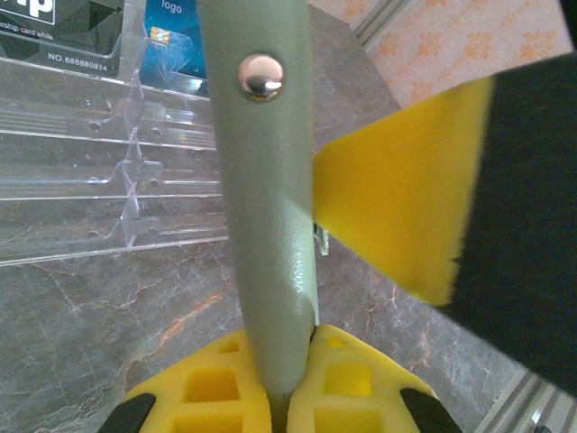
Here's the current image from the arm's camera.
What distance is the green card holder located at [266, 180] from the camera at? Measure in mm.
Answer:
55 mm
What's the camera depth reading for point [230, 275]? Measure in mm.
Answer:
262 mm
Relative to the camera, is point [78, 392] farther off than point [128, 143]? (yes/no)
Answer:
no
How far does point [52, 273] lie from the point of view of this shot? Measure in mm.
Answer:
193 mm
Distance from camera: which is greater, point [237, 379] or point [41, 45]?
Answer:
point [41, 45]
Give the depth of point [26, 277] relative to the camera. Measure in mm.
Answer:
185 mm
